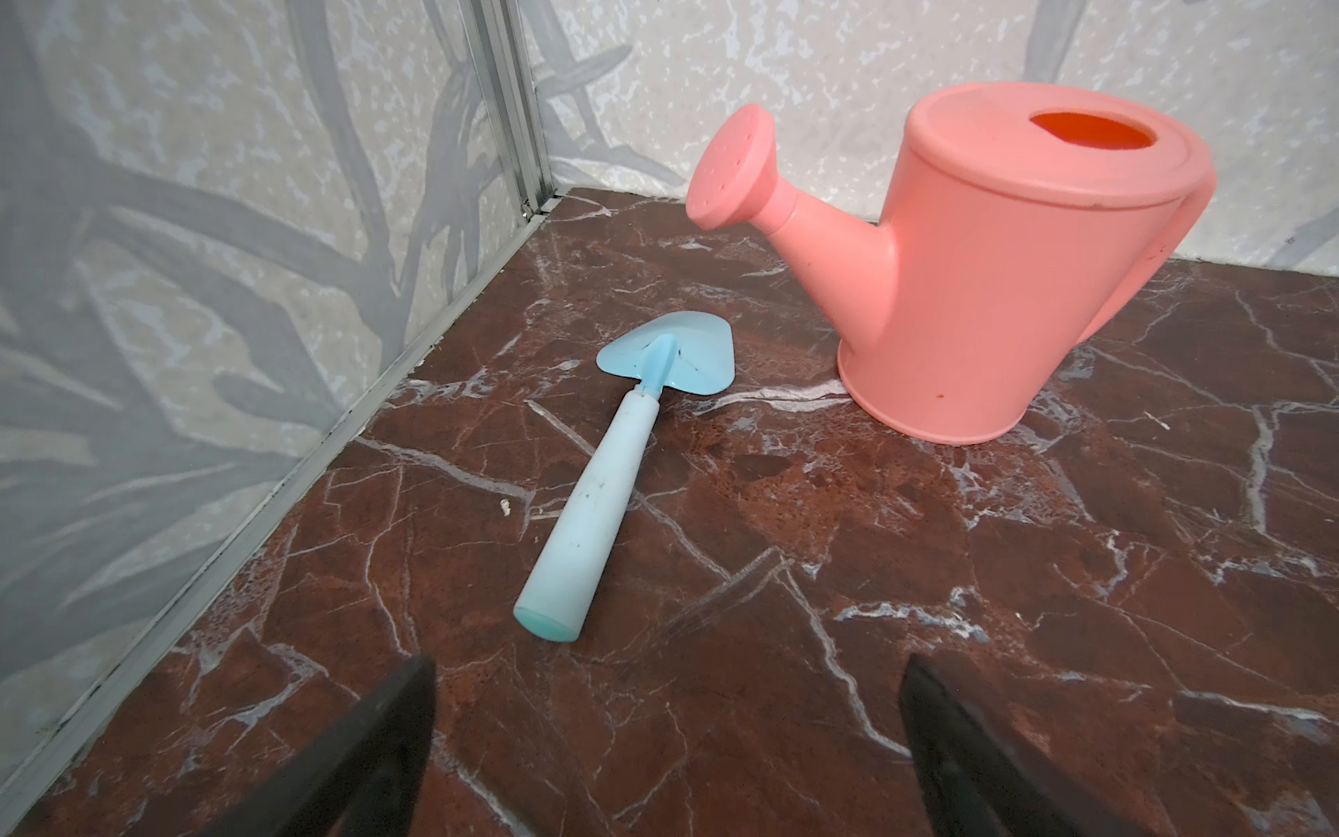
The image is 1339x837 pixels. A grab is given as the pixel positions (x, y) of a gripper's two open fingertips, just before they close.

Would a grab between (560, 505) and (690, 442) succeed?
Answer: No

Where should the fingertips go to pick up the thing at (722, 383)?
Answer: [[597, 425], [683, 478]]

